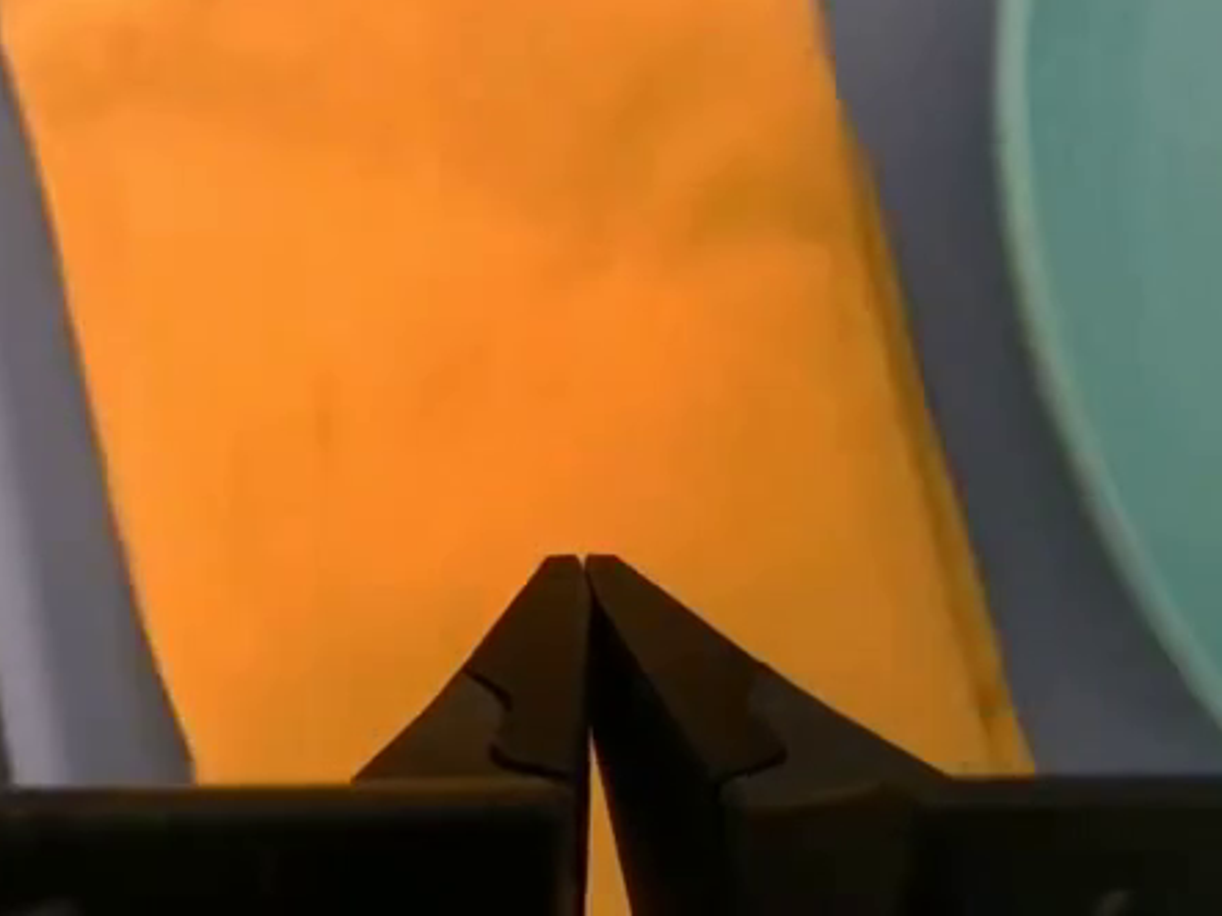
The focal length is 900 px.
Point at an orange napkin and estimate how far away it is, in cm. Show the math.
Pixel: (428, 282)
Edge pixels: (102, 444), (884, 253)
Span in the image = sqrt((884 - 102)^2 + (444 - 253)^2) = 805 px
Actual span: about 11.9 cm
Depth = focal length * actual span / span in the image = 900 * 11.9 / 805 = 13.3 cm
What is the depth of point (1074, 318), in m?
0.115
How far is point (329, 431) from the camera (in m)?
0.135
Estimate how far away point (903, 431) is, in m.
0.124
